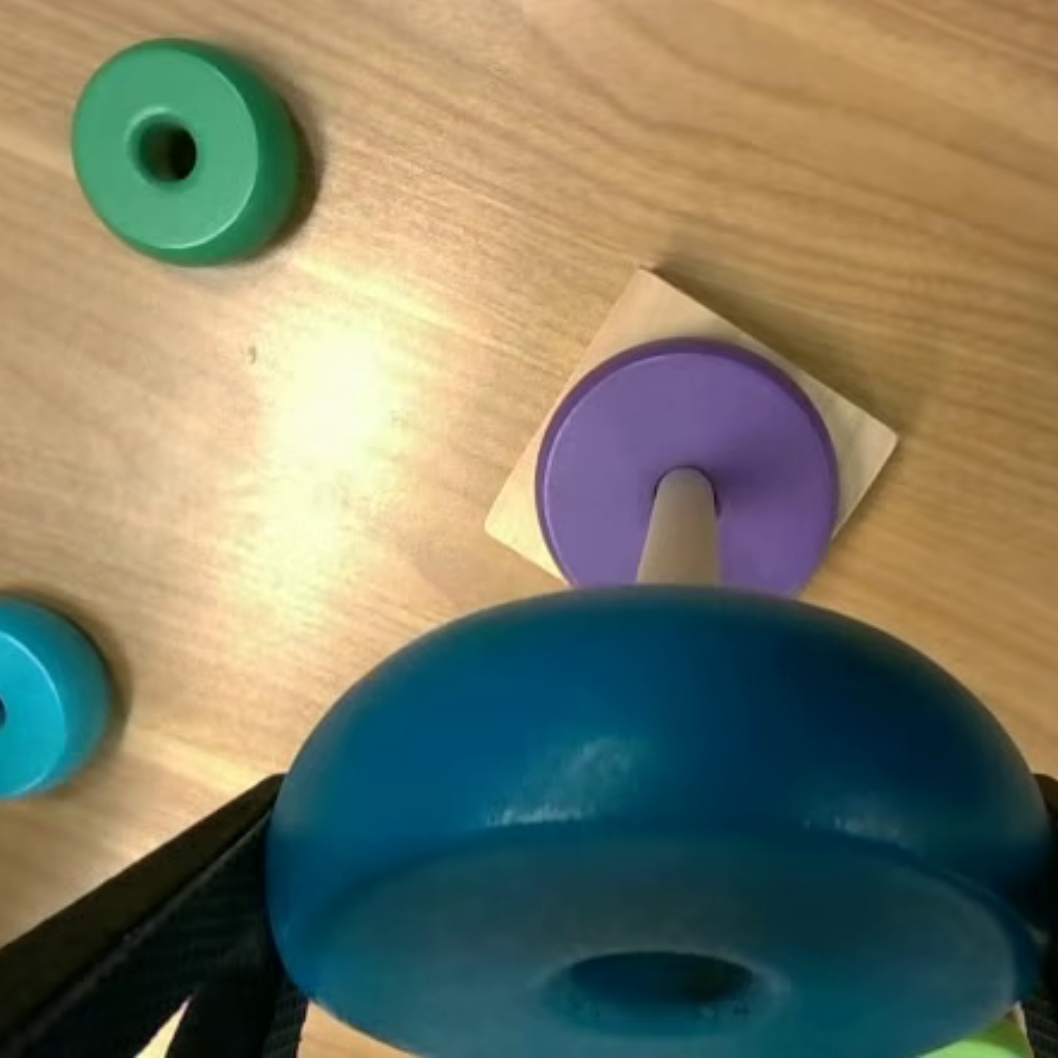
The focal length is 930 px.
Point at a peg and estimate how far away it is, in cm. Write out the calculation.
Location: (681, 529)
Opposite edges: (648, 527), (717, 527)
Size in pixels = 717 − 648 = 69 px
Physical size ≈ 1.4 cm
Depth = focal length × physical size / size in pixels = 930 × 1.4 / 69 = 18.9 cm
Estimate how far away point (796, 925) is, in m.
0.07
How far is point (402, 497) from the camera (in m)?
0.28
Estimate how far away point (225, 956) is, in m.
0.06
